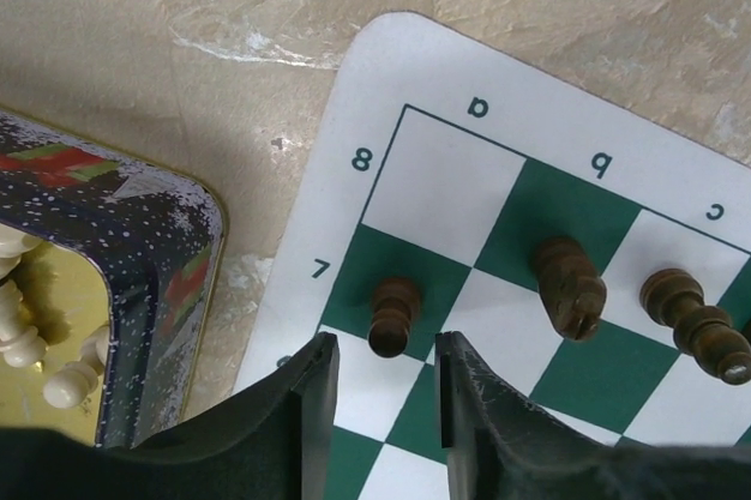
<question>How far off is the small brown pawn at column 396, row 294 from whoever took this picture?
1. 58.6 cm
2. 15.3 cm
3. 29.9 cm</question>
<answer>2.</answer>
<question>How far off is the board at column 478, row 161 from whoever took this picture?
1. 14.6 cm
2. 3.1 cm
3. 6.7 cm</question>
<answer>1.</answer>
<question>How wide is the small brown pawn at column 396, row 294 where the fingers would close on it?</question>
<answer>1.2 cm.</answer>
